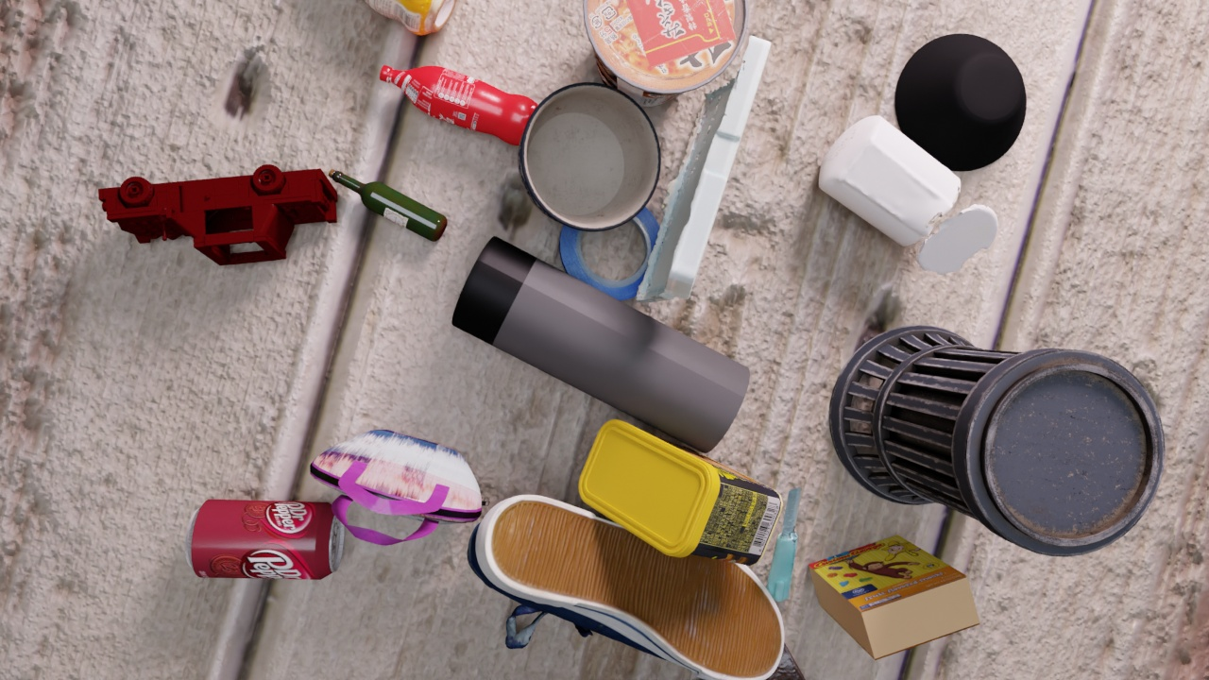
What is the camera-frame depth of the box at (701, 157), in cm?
68.8
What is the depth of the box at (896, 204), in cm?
74.2
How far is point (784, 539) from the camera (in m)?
0.718
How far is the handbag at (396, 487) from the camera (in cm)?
67.2
